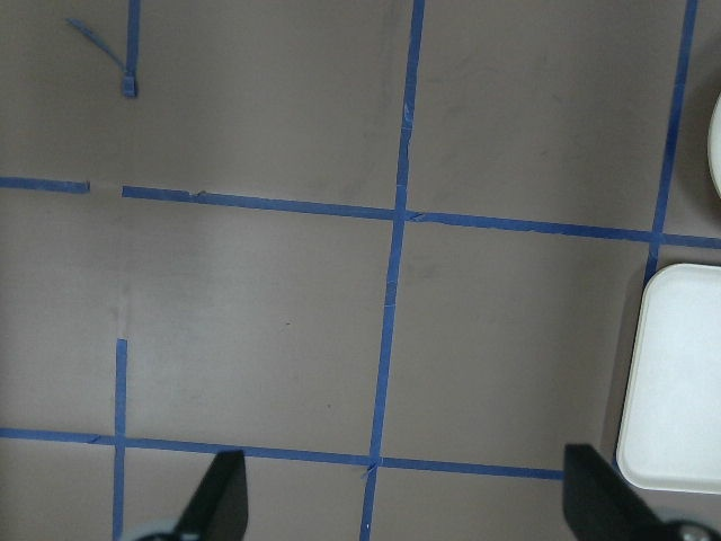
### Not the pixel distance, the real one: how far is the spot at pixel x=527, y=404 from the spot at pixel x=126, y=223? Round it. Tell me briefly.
It's about 41 cm.

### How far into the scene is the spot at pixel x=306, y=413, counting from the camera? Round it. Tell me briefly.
It's roughly 50 cm from the lens.

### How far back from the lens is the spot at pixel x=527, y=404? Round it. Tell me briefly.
Maybe 50 cm.

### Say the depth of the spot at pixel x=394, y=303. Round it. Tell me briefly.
Depth: 49 cm.

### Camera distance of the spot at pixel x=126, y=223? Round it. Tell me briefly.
Depth: 47 cm.

